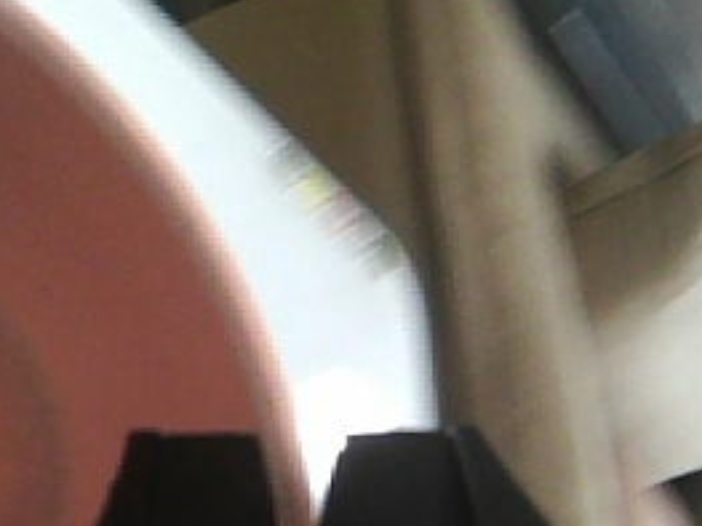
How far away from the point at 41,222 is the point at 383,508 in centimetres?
6.8

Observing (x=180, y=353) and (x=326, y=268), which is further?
(x=326, y=268)

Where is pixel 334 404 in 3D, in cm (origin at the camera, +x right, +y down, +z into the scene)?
(-0.9, 8.1, 76.1)

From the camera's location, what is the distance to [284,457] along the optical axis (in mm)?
107

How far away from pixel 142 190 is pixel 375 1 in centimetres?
147.9

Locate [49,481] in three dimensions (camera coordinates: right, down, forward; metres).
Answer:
(-0.038, 0.028, 0.167)

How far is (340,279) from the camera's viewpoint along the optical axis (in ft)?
2.701

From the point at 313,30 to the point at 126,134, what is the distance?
150.3cm

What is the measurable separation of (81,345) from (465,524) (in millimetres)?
73

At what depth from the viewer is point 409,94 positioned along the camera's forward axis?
1.490 meters

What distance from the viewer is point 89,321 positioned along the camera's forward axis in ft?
0.517

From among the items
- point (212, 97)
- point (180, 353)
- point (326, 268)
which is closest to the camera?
point (180, 353)

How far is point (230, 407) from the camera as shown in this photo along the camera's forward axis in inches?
5.63

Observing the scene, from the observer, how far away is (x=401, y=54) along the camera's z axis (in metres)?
1.524

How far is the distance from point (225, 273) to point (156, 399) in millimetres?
29

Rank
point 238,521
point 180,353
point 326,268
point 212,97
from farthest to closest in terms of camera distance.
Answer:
point 326,268 > point 212,97 > point 180,353 > point 238,521

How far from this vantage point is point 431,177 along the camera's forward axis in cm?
141.3

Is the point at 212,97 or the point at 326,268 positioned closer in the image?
the point at 212,97

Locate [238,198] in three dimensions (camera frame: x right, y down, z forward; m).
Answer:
(-0.064, -0.036, 0.741)

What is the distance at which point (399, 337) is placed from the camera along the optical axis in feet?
2.875

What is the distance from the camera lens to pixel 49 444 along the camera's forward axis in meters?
0.166

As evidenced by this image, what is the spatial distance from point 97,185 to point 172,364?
0.022 m
